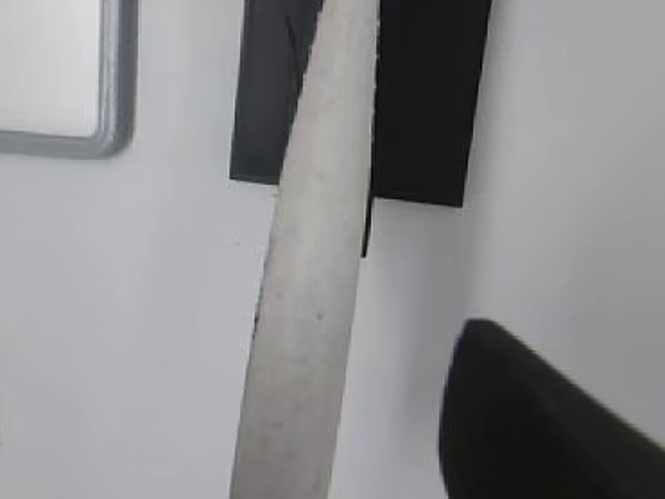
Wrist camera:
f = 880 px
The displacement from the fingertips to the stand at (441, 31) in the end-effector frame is seven centimetres right, one centimetre up and eighteen centimetres forward.
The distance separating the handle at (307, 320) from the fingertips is five centimetres.
